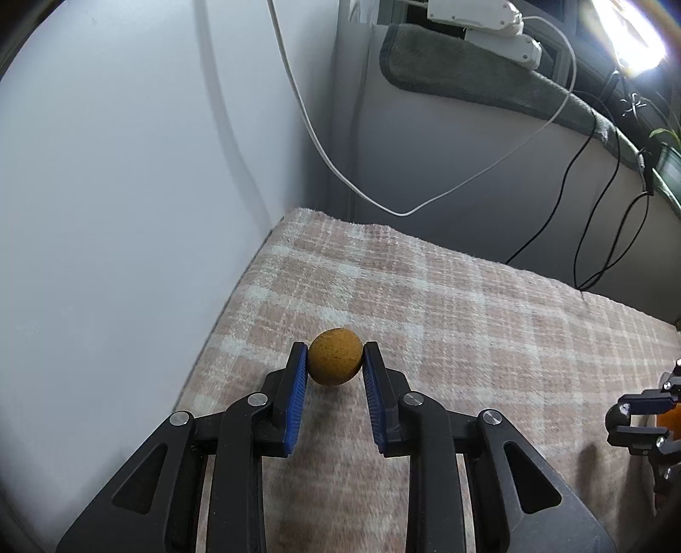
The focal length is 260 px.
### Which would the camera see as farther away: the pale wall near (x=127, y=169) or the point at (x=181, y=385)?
The point at (x=181, y=385).

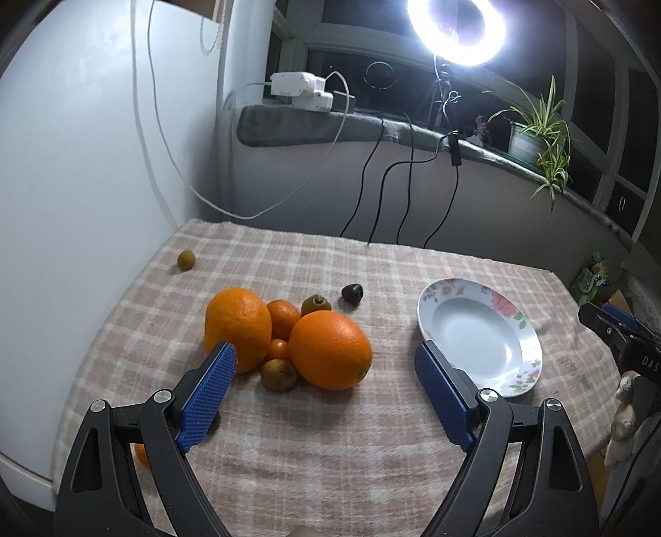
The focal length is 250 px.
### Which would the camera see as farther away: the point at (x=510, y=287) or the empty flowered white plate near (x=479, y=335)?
The point at (x=510, y=287).

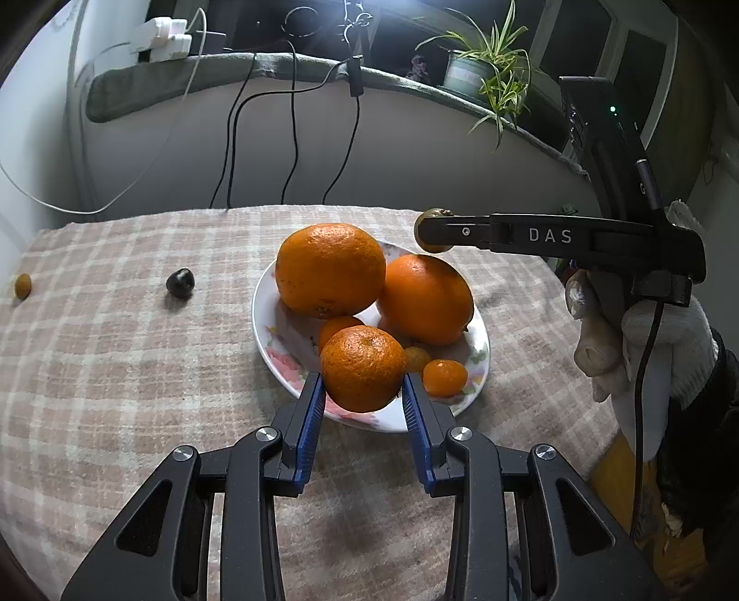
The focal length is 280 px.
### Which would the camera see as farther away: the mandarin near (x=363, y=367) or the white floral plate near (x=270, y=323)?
The white floral plate.

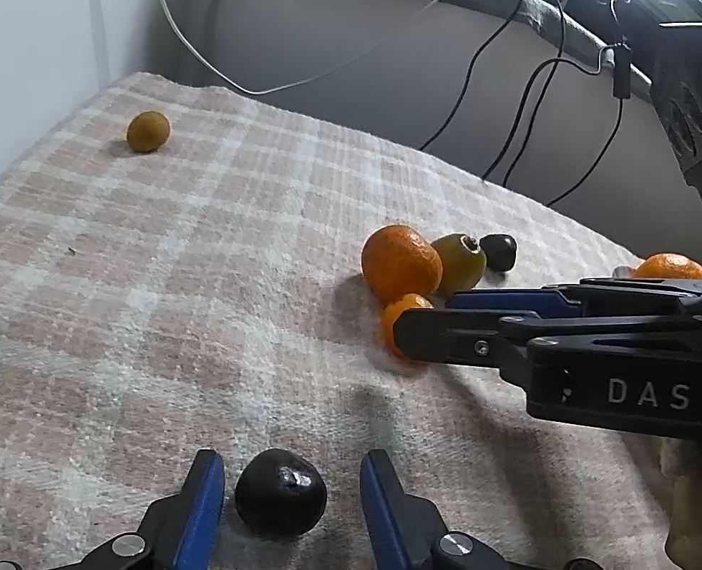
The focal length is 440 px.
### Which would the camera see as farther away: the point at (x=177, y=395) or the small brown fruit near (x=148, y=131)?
The small brown fruit near (x=148, y=131).

